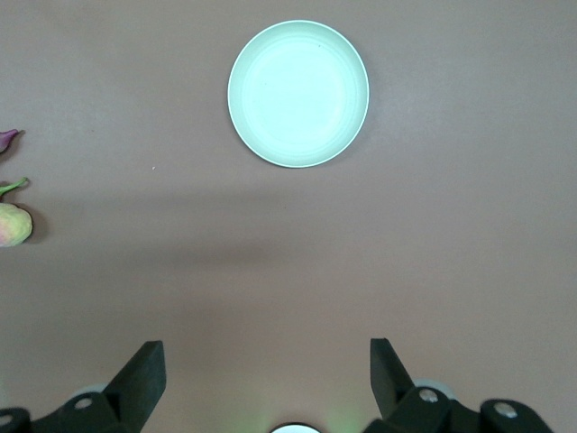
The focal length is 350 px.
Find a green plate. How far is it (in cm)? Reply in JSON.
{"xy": [299, 81], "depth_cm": 56.8}
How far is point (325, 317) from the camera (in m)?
0.653
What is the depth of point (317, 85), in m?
0.568
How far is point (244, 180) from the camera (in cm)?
60.7
